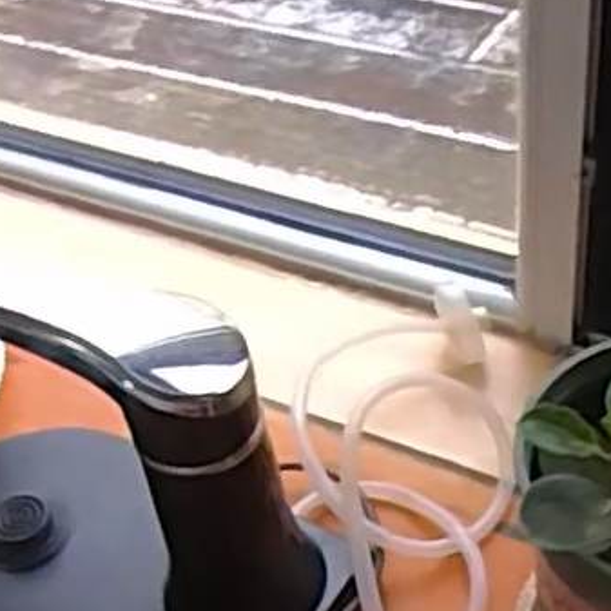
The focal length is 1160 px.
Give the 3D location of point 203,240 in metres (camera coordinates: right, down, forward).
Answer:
(-0.077, -0.049, 0.907)

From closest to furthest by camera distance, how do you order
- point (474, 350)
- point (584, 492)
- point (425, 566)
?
point (584, 492) → point (425, 566) → point (474, 350)

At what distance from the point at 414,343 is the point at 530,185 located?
0.131 meters

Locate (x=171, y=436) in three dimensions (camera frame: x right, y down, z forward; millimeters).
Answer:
(-60, 59, 525)

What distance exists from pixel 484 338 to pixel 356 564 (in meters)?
0.223

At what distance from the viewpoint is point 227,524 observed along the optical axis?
0.702m

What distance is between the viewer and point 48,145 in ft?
3.271

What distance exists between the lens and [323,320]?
860mm

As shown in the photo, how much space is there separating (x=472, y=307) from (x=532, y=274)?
0.055 m

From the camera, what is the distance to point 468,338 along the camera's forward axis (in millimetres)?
770

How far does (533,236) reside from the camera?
79.4 cm

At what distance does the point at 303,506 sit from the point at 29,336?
9.41 inches

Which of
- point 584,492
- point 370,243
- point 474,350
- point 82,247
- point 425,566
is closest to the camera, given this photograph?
point 584,492

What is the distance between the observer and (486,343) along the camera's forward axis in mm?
803

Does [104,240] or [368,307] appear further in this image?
[104,240]

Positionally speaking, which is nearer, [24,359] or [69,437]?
[69,437]

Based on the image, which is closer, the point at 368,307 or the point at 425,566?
the point at 425,566

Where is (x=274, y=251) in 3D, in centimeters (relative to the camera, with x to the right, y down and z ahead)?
(-2.2, -4.0, 88.5)

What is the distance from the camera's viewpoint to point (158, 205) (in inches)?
36.52

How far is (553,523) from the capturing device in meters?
0.454

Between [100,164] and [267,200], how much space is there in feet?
0.497

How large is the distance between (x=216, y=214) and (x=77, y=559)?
32.6 centimetres

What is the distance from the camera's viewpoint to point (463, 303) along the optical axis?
0.766m
